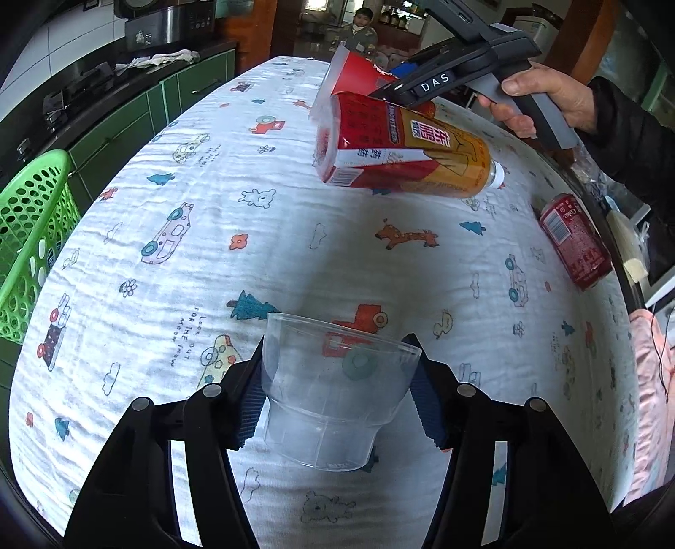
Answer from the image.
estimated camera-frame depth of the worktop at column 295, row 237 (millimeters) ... 171
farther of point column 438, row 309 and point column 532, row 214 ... point column 532, row 214
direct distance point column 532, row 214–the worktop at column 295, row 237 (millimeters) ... 308
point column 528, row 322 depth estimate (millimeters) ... 178
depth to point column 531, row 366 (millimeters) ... 156
